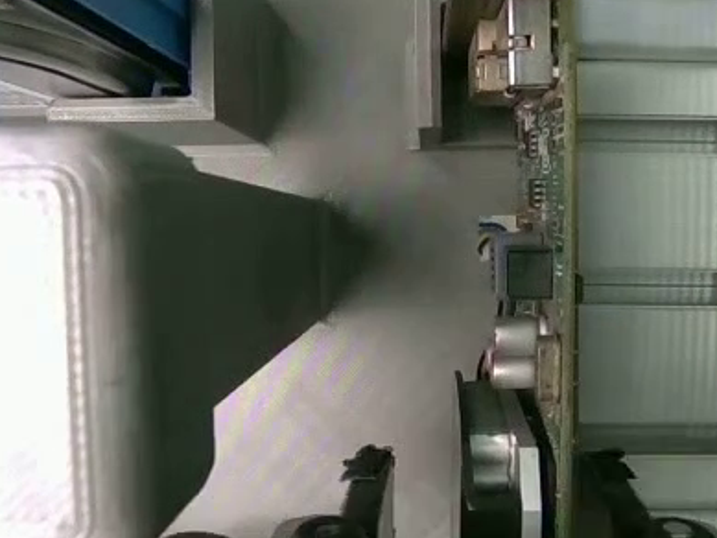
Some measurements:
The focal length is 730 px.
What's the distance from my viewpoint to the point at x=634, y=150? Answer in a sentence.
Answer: The point at x=634, y=150 lies at roughly 180 millimetres from the camera.
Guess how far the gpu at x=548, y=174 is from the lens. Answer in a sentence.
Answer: Looking through the camera, the gpu at x=548, y=174 is about 113 millimetres away.
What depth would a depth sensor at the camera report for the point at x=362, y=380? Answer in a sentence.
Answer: The camera is separated from the point at x=362, y=380 by 189 millimetres.
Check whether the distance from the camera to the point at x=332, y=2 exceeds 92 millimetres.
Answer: yes
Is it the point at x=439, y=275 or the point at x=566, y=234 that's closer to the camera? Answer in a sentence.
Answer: Of the point at x=439, y=275 and the point at x=566, y=234, the shallower in depth is the point at x=566, y=234.
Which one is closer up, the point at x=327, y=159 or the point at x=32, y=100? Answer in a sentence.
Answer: Of the point at x=32, y=100 and the point at x=327, y=159, the one nearer the lens is the point at x=32, y=100.
